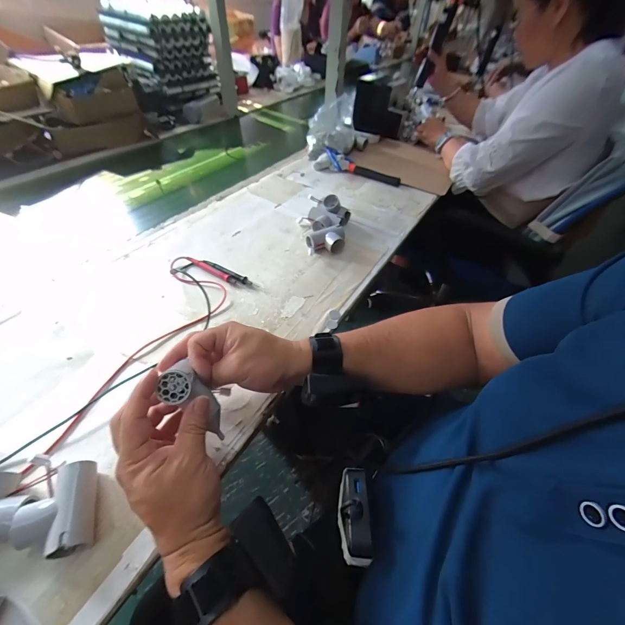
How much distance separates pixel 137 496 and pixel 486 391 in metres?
0.32

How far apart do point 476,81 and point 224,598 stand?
2.14m

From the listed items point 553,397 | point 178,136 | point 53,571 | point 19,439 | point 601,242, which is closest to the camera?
point 553,397

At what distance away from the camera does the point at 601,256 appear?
157.9 centimetres

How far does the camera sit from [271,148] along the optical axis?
3.521 feet

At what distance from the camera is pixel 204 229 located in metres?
0.65

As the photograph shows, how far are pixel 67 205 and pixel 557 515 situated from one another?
96.5 centimetres

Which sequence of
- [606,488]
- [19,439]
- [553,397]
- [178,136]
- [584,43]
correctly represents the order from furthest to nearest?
[178,136] → [584,43] → [19,439] → [553,397] → [606,488]

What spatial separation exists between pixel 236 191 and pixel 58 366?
21.10 inches

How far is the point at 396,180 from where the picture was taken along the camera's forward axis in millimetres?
812

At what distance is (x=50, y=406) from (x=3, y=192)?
0.65 meters

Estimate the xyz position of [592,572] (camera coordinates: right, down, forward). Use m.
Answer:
(0.144, 0.134, 0.156)

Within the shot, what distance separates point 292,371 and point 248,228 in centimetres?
41.5

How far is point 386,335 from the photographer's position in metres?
0.36

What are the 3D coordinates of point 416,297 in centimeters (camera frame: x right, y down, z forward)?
(48.4, -7.0, 142.1)

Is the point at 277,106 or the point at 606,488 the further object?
the point at 277,106

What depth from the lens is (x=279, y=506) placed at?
37.31 inches

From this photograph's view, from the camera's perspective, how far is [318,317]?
0.49 metres

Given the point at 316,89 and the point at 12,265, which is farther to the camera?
the point at 316,89

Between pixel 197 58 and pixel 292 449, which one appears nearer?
pixel 292 449

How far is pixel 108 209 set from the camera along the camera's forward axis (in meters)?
0.69

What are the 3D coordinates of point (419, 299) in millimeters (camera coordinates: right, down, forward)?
(500, -59, 1422)

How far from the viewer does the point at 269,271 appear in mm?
564
